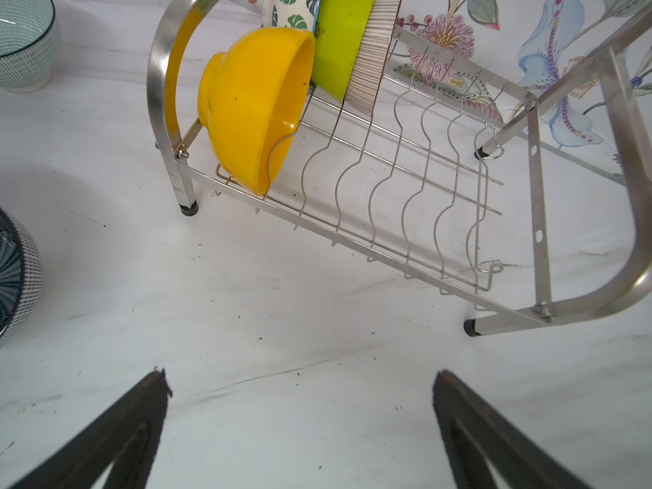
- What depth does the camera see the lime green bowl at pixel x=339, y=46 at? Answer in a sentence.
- I'd estimate 21.7 cm.
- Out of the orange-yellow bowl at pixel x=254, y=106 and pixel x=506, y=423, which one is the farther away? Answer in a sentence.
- I think the orange-yellow bowl at pixel x=254, y=106.
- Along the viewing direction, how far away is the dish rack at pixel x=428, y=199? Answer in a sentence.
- It's about 34.9 cm away.
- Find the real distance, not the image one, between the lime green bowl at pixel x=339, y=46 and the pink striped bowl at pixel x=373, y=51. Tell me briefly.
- Estimated: 2.8 cm.
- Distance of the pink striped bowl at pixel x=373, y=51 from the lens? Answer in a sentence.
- I'd estimate 21.6 cm.
